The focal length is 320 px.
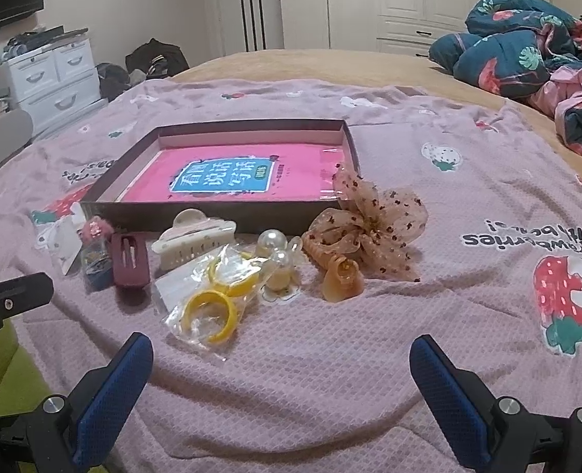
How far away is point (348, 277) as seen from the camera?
234 millimetres

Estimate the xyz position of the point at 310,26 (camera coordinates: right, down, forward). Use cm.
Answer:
(17.9, -178.2, 226.9)

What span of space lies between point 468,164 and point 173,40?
2980 mm

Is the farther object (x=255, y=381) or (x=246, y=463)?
(x=255, y=381)

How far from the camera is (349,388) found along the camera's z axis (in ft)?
0.566

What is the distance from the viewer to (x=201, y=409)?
0.543ft

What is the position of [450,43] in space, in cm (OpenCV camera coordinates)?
(68.7, -83.3, 106.0)

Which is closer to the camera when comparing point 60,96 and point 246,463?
point 246,463

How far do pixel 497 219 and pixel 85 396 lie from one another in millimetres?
376

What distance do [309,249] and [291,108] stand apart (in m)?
0.404

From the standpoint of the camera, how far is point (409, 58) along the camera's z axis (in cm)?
143.3

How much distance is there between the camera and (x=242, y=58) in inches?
53.82

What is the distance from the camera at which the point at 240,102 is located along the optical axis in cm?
63.0

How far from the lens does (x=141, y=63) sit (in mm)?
1940

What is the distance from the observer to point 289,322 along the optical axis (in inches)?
8.56

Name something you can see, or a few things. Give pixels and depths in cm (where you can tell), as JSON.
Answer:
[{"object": "dotted orange bow", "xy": [367, 225], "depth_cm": 25.3}, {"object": "rumpled quilt", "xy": [543, 59]}]

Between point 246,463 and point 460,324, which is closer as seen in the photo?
point 246,463

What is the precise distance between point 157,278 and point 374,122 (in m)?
0.433
